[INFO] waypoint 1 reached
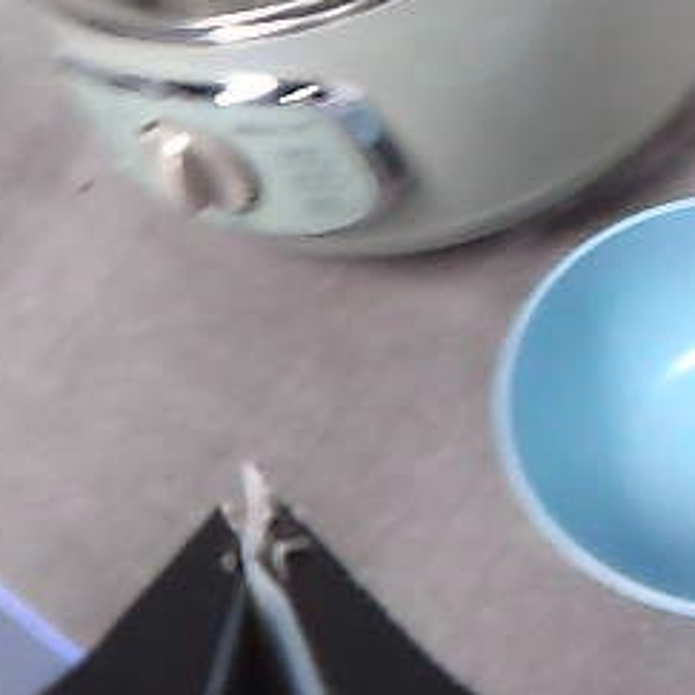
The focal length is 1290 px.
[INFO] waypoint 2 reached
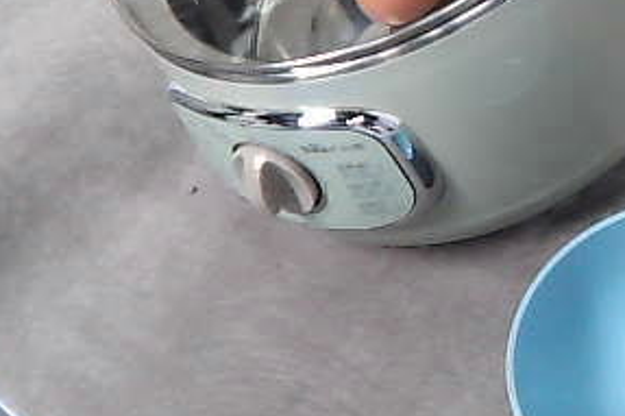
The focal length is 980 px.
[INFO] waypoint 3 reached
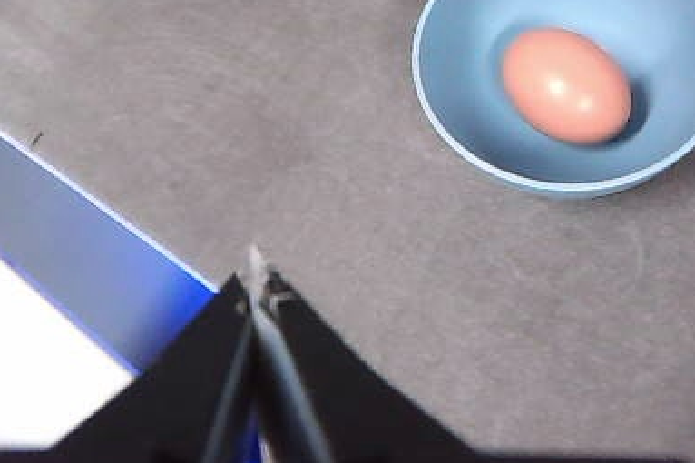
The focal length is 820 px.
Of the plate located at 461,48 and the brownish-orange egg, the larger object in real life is the plate.
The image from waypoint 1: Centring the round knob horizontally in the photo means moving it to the right.
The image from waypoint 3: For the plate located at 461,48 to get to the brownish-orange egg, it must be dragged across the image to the right.
